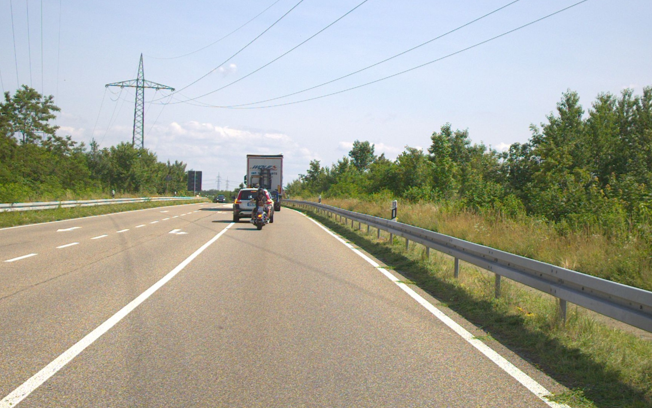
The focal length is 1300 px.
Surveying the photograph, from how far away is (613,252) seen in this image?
25.5 meters

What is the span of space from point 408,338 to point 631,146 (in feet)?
190

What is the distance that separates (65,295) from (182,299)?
1.59 meters

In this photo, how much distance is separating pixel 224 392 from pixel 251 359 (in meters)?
1.86

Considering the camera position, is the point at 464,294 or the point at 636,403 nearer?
the point at 636,403

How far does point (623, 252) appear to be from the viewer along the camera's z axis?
25.1m

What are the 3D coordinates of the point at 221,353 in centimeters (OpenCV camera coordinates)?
(-95, 135, 1192)

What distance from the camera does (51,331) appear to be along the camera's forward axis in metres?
13.4

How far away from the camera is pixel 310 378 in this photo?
34.4ft

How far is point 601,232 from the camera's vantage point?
99.8 feet

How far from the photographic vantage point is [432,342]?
1306cm

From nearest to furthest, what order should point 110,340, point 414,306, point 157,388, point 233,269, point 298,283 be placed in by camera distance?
point 157,388 → point 110,340 → point 414,306 → point 298,283 → point 233,269

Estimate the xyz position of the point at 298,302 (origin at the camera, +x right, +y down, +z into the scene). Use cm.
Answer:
(-37, 130, 1733)

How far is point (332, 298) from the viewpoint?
59.2ft

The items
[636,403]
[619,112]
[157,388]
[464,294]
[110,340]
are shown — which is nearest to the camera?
[636,403]

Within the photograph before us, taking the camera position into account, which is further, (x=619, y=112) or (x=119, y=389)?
(x=619, y=112)

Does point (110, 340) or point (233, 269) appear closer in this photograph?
point (110, 340)

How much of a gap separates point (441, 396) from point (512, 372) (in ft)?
4.84

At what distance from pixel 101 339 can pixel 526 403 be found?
4932mm

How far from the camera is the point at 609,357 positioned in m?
11.2

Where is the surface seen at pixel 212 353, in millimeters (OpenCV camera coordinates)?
(-1040, 1359, 11954)

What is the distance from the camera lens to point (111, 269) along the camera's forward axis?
76.7ft

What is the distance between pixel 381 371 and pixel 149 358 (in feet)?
6.83
